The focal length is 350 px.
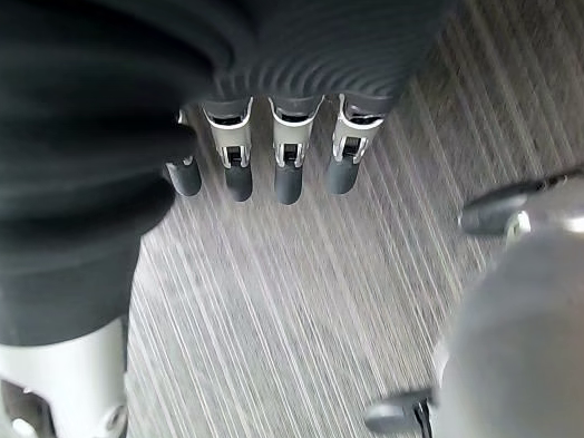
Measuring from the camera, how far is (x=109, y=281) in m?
0.060

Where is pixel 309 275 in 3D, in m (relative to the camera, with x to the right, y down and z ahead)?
(0.030, 0.104, 0.636)

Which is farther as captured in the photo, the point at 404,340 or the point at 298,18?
the point at 404,340

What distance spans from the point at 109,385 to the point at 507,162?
595mm

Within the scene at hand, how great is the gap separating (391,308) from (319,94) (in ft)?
1.806

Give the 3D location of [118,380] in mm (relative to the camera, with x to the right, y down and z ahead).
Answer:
(-38, 36, 73)

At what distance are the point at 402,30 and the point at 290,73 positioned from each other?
1.06 inches

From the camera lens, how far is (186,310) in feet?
2.370

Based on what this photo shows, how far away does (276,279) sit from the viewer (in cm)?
65.5

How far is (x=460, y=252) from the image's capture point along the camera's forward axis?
0.564 metres

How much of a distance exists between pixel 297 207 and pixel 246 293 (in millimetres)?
197

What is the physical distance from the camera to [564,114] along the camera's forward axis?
0.521 metres

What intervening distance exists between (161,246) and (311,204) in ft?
1.122

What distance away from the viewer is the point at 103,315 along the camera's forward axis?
62mm

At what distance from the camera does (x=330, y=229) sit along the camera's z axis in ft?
2.033

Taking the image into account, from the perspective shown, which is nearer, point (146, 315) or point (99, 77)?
point (99, 77)

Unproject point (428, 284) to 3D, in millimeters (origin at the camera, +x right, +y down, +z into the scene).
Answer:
(216, 107, 579)

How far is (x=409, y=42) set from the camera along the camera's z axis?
0.294ft

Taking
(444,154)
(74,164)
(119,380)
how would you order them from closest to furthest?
(74,164) < (119,380) < (444,154)

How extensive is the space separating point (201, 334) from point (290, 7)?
2.401ft

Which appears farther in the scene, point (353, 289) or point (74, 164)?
point (353, 289)

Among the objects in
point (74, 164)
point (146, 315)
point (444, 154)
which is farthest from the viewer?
point (146, 315)

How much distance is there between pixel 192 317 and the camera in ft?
2.354
